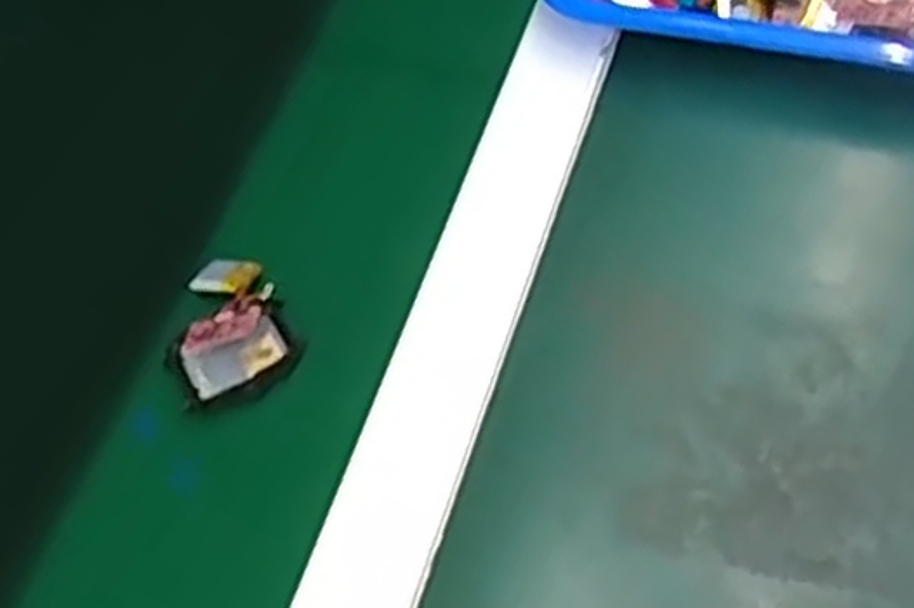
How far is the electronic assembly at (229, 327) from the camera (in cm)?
44.9
